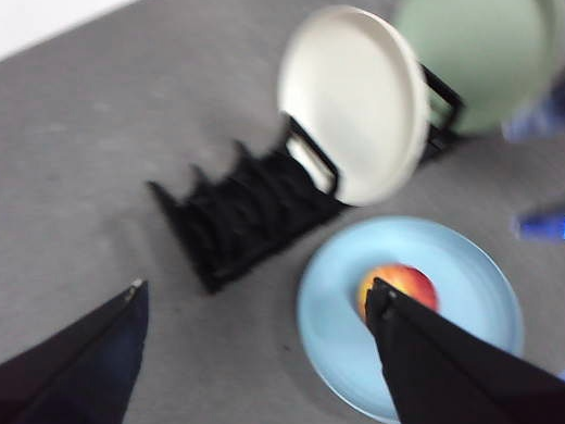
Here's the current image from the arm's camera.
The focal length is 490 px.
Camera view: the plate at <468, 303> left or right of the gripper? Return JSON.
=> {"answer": "right"}
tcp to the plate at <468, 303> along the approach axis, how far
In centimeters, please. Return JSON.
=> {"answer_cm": 30}
